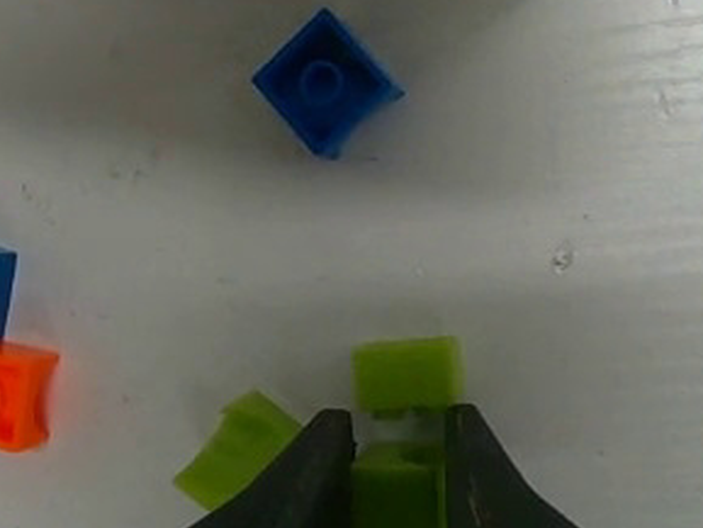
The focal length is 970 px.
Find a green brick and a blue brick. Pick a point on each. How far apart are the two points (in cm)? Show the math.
Green brick: pixel (397, 375), depth ≈ 14.9 cm
Blue brick: pixel (322, 79), depth ≈ 14.4 cm
Offset in the image plane ≈ 4.6 cm
Depth offset = 14.9 - 14.4 = 0.5 cm
Distance = √(offset in the image plane² + depth offset²) = √(4.6² + 0.5²) = 4.6 cm
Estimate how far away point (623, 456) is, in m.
0.149
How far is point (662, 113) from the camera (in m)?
0.143
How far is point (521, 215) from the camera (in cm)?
14.8
